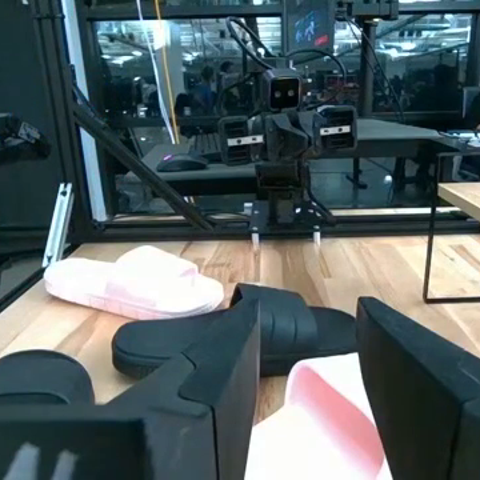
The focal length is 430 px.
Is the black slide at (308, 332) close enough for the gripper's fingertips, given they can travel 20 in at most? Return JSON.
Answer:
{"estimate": true}
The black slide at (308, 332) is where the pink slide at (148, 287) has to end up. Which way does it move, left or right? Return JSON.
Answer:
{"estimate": "right"}
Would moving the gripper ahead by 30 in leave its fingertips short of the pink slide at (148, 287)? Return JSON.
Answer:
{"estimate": false}
